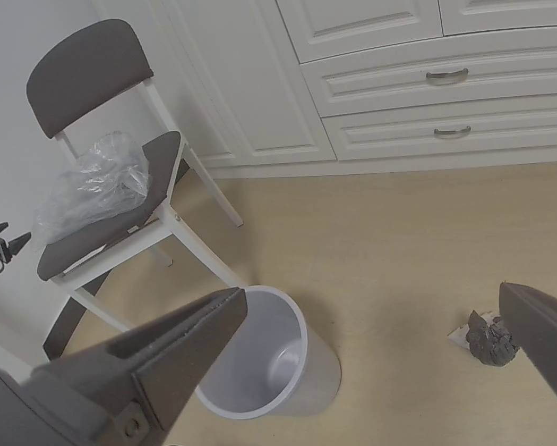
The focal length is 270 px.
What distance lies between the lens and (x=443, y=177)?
757mm

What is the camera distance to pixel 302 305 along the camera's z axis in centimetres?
74.5

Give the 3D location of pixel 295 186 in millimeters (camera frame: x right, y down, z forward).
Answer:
(64, -138, 1080)

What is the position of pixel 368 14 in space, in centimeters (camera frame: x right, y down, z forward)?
(18.4, -47.9, 49.6)

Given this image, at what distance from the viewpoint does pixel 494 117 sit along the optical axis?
1.773 feet

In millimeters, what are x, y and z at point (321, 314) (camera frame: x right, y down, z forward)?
(99, 232, 698)

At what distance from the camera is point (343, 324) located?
0.653m

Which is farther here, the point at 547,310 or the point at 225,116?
the point at 225,116

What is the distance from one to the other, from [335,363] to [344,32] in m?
0.763

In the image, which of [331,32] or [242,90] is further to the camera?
[242,90]

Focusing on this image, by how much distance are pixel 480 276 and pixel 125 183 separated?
762 millimetres

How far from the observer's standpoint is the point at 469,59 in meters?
0.456

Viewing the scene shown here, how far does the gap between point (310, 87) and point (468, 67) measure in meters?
0.445

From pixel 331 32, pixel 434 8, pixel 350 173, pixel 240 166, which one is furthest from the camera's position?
pixel 240 166

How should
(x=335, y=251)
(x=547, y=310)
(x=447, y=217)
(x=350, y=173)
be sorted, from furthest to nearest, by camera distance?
1. (x=350, y=173)
2. (x=335, y=251)
3. (x=447, y=217)
4. (x=547, y=310)

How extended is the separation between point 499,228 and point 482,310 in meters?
0.231

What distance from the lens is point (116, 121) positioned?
125.9 centimetres

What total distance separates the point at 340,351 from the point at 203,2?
0.982 meters

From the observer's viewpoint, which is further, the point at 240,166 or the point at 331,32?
the point at 240,166

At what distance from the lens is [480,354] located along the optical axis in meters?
0.375

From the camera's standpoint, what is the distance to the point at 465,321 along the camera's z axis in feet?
1.644

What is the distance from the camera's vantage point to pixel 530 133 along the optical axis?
51.7 centimetres

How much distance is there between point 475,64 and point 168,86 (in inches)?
41.98
